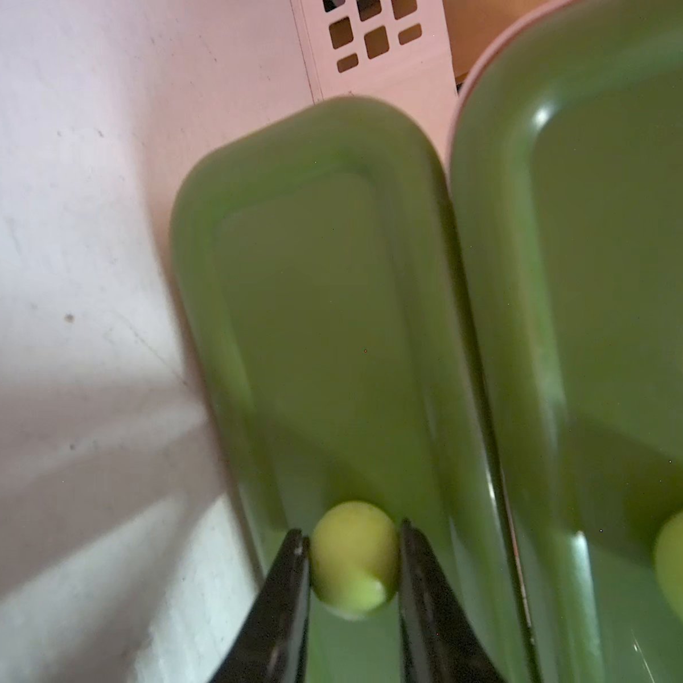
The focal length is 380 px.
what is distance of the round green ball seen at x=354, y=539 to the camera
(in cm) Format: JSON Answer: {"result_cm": 8.3}
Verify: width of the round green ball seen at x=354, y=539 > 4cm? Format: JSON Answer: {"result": false}
